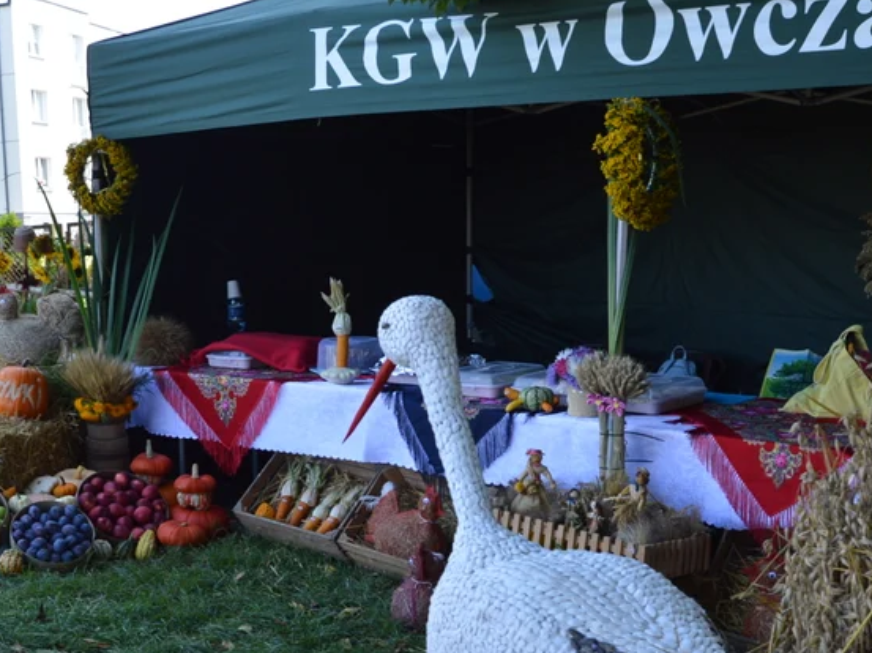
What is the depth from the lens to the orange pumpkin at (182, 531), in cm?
651.2
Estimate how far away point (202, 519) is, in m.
6.664
